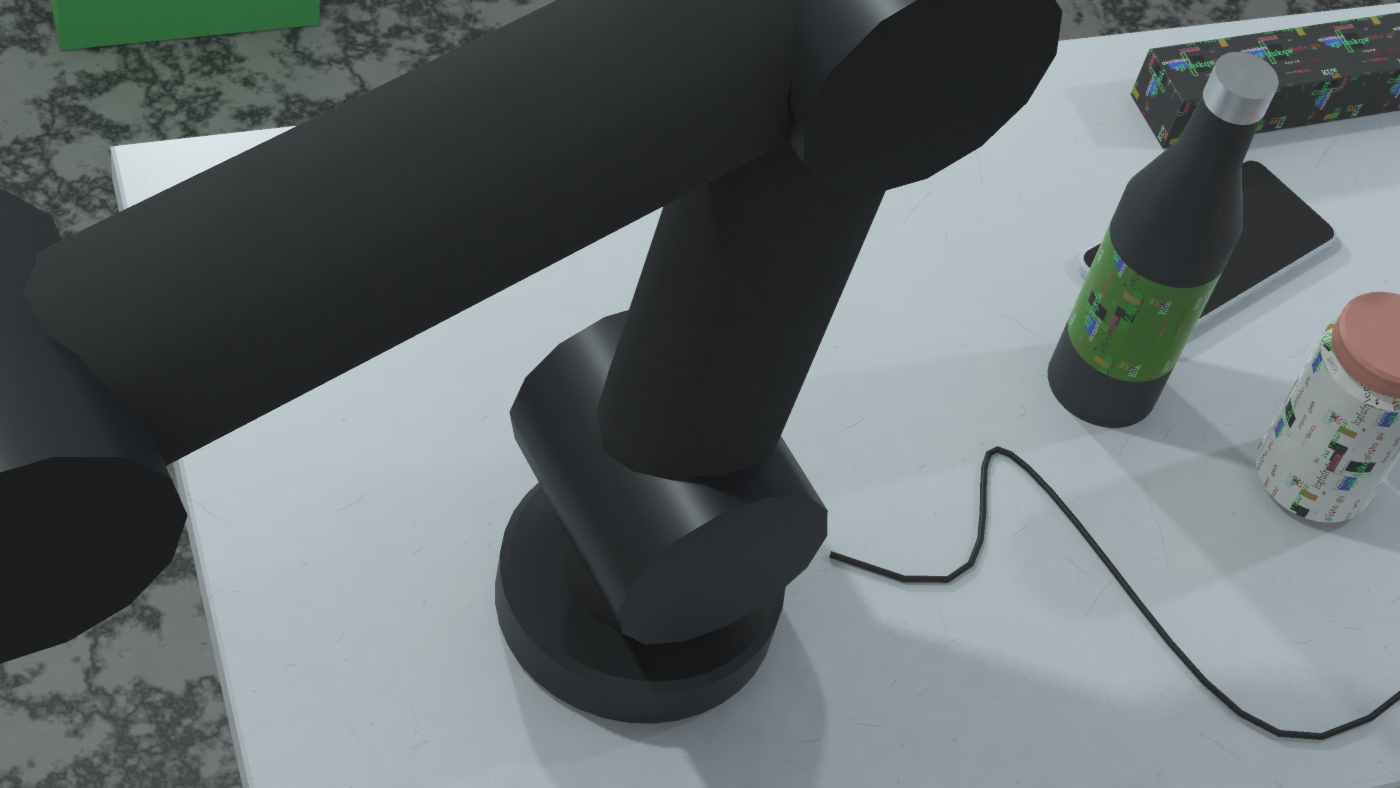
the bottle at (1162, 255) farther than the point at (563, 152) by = 38.1cm
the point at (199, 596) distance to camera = 219.5cm
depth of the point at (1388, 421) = 116.5cm
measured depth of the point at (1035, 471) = 122.8cm
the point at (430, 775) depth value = 107.3cm
